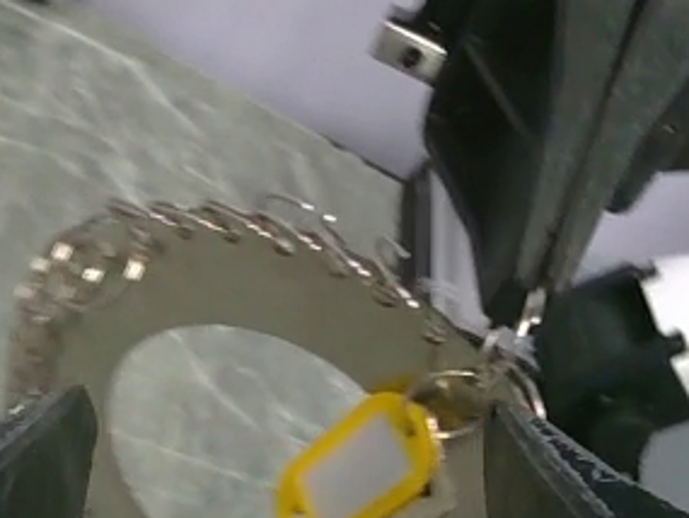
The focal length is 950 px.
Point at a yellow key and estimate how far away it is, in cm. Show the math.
Position in the image: (368, 465)
Endpoints: (321, 435), (388, 514)
Size in the image = sqrt((388 - 321)^2 + (514 - 435)^2) = 104 px
Physical size: about 2.1 cm
Depth = focal length * physical size / size in the image = 950 * 2.1 / 104 = 19.2 cm
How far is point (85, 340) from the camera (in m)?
0.208
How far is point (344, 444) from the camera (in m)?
0.190
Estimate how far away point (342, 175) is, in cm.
68.7
